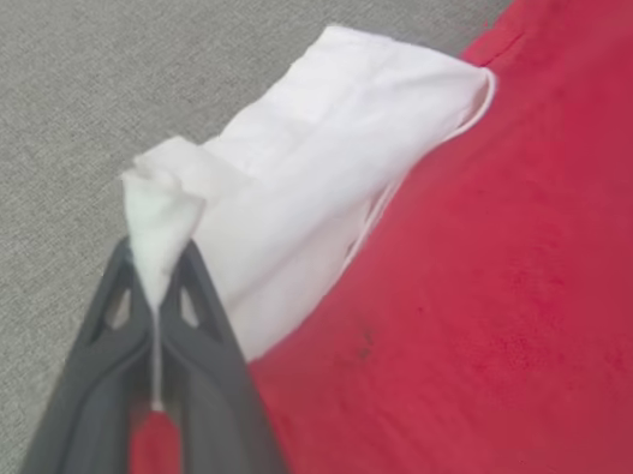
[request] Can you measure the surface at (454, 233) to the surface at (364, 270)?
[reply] 0.042 m.
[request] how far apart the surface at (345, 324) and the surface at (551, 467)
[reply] 0.079 m.
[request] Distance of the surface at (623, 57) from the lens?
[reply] 0.307 m.
